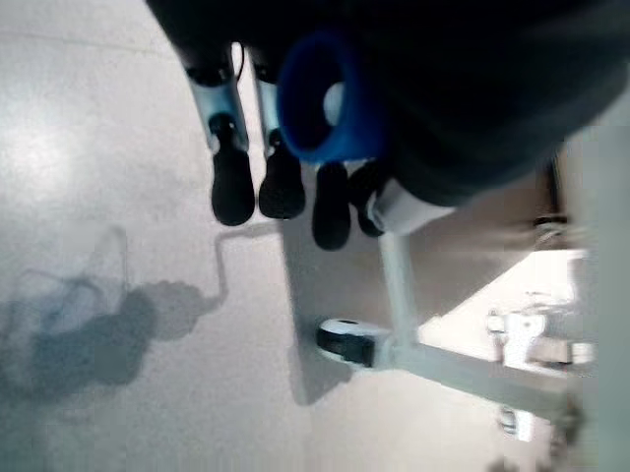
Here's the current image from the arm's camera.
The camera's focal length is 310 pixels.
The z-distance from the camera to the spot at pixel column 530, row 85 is 2.0 in.
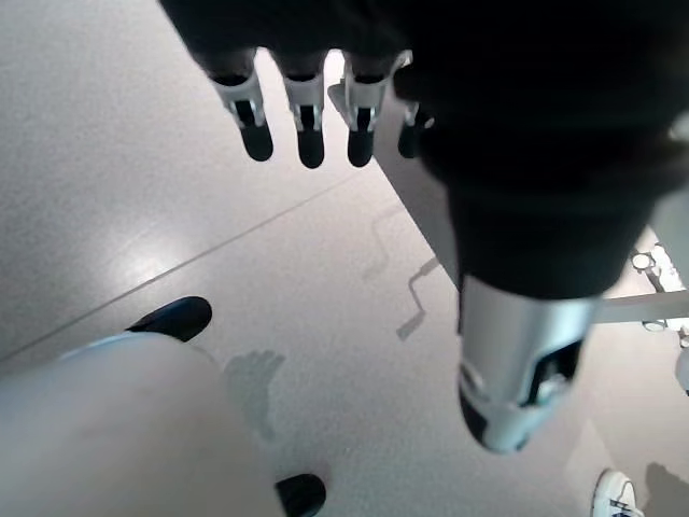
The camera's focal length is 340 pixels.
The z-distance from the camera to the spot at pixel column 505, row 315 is 3.1 in.
